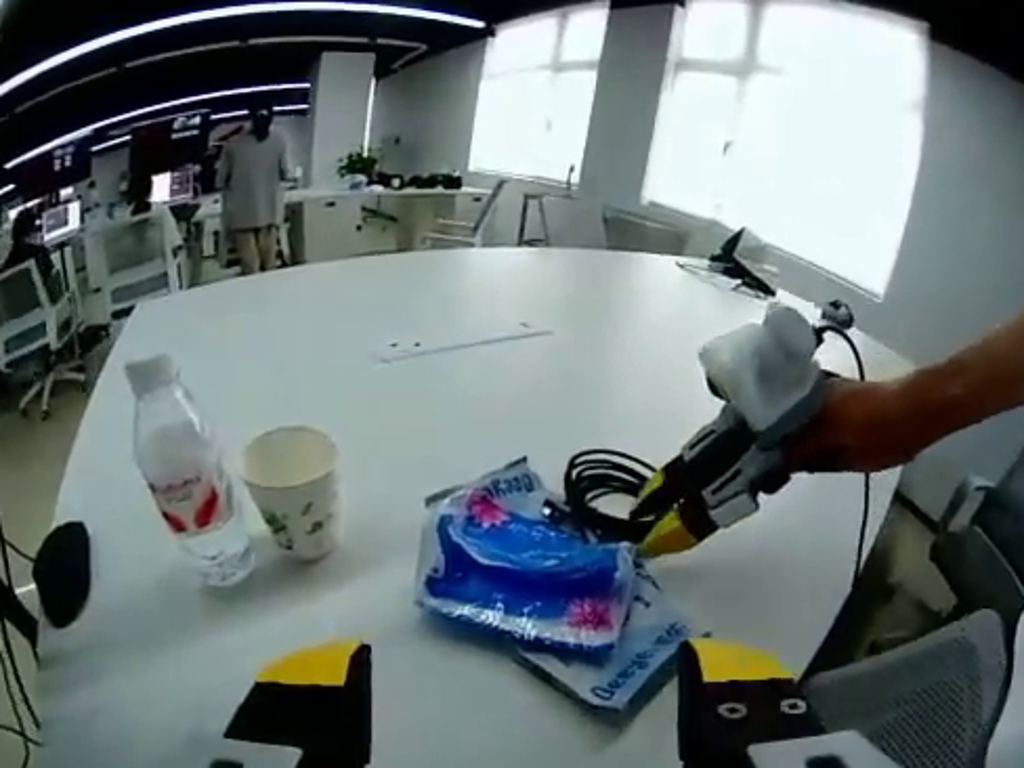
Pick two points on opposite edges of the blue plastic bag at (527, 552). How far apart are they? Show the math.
True size ~ 13.9 cm
Edge pixels: (429, 522), (632, 585)
Apparent size = sqrt((632 - 429)**2 + (585 - 522)**2) = 213 px
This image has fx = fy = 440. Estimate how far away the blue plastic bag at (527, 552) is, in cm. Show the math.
Distance = focal length * true size / apparent size = 440 * 13.9 / 213 = 28.7 cm
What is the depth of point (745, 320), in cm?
104.1
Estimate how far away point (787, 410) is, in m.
0.242
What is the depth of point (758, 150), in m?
1.957
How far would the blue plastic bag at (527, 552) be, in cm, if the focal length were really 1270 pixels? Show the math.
Distance = focal length * true size / apparent size = 1270 * 13.9 / 213 = 82.9 cm
